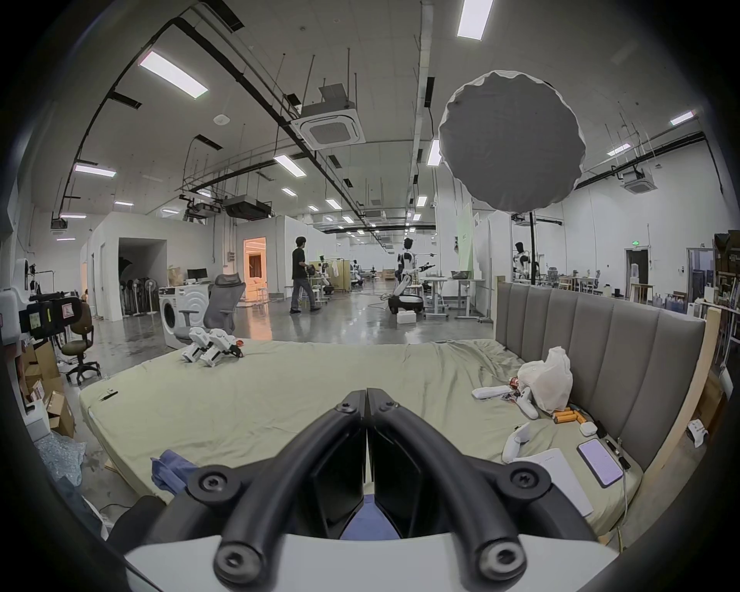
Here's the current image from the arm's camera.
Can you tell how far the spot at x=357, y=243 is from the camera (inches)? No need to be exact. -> 301 inches
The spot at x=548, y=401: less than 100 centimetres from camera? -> yes
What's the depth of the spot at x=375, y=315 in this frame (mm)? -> 4414 millimetres
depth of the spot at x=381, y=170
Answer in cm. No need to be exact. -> 705 centimetres
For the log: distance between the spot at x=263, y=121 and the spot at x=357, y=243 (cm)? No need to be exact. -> 507 centimetres
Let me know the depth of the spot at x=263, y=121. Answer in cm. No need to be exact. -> 418 centimetres
